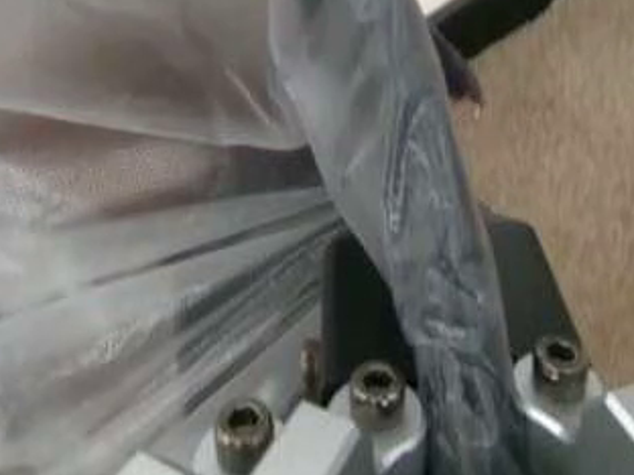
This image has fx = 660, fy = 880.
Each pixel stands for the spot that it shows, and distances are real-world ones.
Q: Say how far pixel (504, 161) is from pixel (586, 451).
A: approx. 44.3 centimetres
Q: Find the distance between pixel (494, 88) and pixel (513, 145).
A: approx. 5.0 centimetres
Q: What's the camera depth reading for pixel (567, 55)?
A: approx. 53.8 centimetres
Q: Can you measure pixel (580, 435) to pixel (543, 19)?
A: approx. 53.1 centimetres
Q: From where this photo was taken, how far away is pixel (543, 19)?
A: approx. 56.2 centimetres
